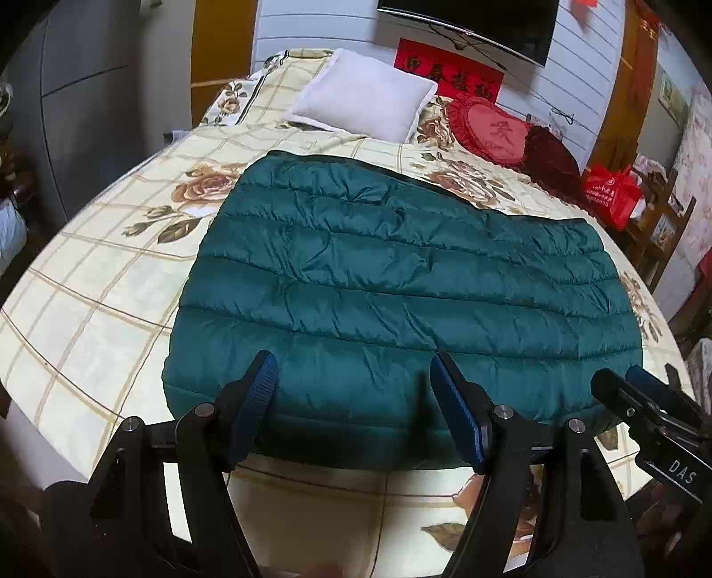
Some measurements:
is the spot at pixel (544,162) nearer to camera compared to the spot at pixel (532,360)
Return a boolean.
False
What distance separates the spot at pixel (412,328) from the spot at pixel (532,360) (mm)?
About 88 millimeters.
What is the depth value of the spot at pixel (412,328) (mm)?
About 151 millimeters.
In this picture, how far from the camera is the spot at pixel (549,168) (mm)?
About 926 millimeters.
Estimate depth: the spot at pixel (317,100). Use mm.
About 679 millimeters.
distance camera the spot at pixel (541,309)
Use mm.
About 172 millimeters.
